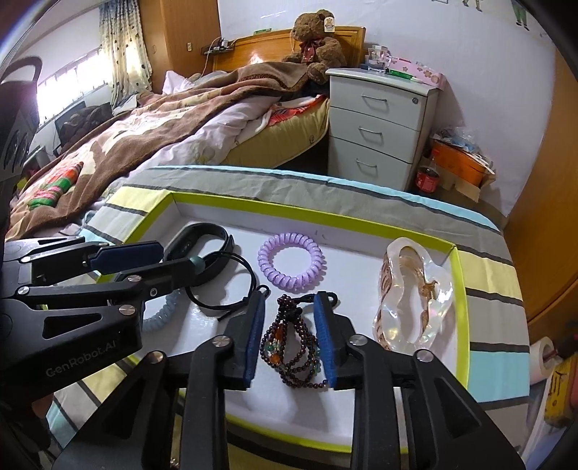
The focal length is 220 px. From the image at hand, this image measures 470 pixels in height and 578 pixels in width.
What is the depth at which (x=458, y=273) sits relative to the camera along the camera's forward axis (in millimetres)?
127

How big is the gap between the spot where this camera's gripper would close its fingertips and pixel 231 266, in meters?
0.07

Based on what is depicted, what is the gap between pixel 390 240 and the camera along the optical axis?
0.533 ft

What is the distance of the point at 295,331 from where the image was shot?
137 mm

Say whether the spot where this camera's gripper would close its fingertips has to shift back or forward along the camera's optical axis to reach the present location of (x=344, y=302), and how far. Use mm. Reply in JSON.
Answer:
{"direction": "forward", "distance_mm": 25}

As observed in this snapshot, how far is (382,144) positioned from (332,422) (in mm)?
878

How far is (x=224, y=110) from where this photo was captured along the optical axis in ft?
1.99

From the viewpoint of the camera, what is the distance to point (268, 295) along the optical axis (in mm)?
161

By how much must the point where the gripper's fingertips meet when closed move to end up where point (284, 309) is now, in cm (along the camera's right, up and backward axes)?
(-0.3, -0.7, -1.1)

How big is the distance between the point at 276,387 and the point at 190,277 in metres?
0.09

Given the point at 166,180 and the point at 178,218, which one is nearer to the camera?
the point at 178,218

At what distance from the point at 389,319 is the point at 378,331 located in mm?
26

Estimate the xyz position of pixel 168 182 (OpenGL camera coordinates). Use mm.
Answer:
(-173, 89, -283)

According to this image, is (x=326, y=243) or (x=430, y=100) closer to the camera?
(x=326, y=243)

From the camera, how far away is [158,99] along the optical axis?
1095 mm

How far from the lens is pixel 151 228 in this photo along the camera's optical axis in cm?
19.1

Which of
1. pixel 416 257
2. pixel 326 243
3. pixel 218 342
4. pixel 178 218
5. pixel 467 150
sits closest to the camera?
pixel 218 342

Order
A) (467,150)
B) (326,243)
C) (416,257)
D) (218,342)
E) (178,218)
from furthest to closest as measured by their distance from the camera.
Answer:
(467,150) → (178,218) → (326,243) → (416,257) → (218,342)

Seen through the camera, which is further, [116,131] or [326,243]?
[116,131]

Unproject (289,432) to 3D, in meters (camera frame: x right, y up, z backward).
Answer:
(0.001, -0.113, -0.097)

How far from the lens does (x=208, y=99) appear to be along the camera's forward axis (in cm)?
83.9

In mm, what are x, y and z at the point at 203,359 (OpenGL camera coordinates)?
(-29, -40, -66)

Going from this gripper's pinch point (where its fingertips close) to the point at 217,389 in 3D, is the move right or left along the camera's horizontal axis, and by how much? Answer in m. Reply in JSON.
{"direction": "left", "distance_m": 0.022}

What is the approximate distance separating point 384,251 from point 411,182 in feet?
2.79

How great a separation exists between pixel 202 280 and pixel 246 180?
5.76 inches

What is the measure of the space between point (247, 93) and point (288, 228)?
70.1 cm

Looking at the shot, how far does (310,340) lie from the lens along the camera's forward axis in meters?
0.13
